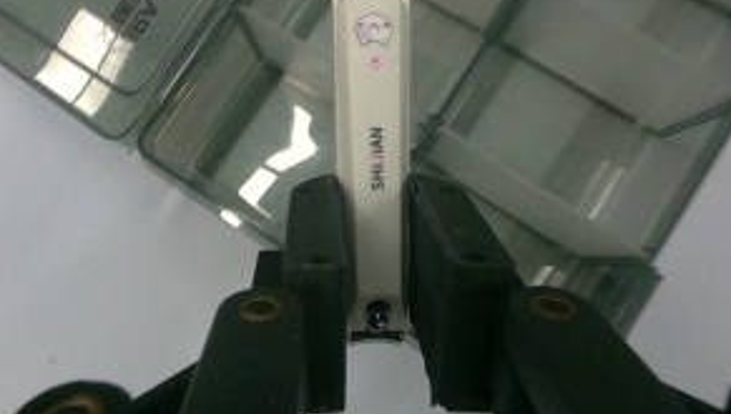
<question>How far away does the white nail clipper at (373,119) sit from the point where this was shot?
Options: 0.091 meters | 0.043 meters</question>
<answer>0.091 meters</answer>
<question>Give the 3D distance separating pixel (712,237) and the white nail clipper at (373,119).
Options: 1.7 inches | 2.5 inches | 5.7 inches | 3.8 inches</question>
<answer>5.7 inches</answer>
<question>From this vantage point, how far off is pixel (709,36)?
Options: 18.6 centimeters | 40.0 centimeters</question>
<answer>18.6 centimeters</answer>
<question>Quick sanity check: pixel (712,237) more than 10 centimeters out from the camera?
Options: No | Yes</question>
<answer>Yes</answer>
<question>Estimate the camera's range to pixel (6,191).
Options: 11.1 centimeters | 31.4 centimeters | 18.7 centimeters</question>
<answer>18.7 centimeters</answer>
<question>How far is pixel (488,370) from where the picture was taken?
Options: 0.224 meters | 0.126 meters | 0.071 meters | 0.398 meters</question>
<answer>0.071 meters</answer>
